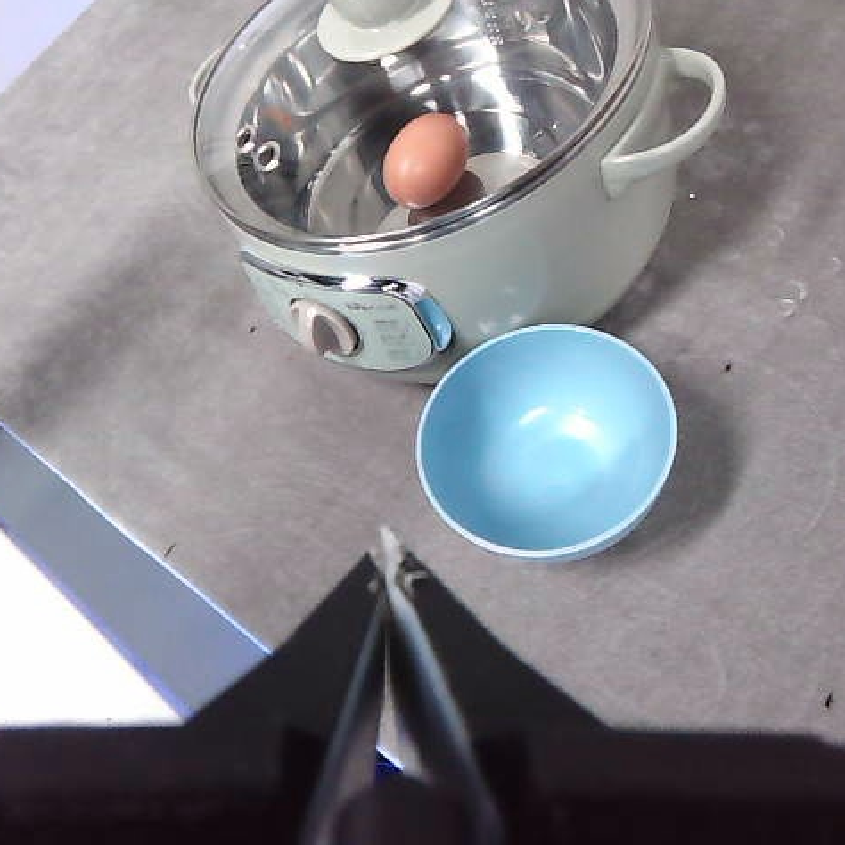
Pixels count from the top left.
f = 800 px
the small blue bowl-shaped plate @ (548, 434) distance along gripper axis (m):
0.27
viewer distance to the egg @ (425, 159) (m):
0.44
the lid @ (528, 65) lateral offset relative to the gripper (m):
right: 0.08
sideways and up-down fingertip shift to the egg @ (425, 159) (m):
right: 0.02, up: 0.04
side offset from the fingertips to the small blue bowl-shaped plate @ (548, 434) (m):
right: 0.08
the lid @ (528, 65) z-depth (m):
0.45
